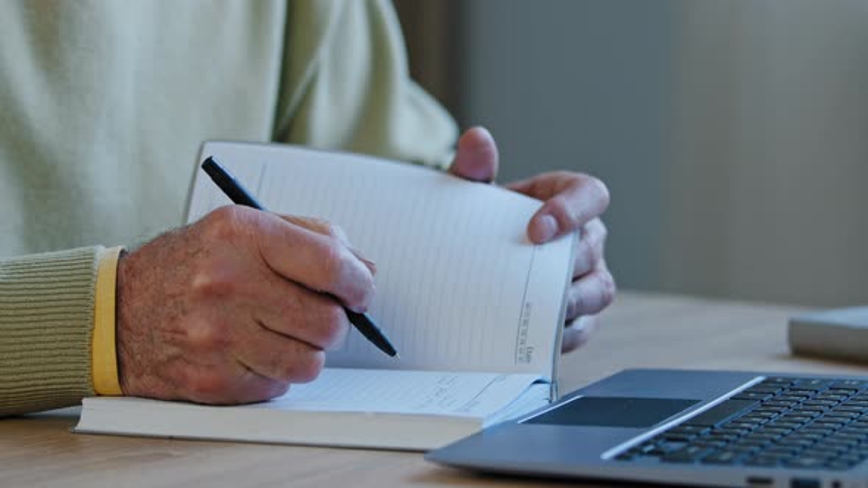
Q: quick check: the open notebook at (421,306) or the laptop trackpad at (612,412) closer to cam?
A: the laptop trackpad
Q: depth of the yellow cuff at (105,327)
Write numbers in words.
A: seventy-nine centimetres
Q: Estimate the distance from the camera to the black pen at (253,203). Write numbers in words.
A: eighty-four centimetres
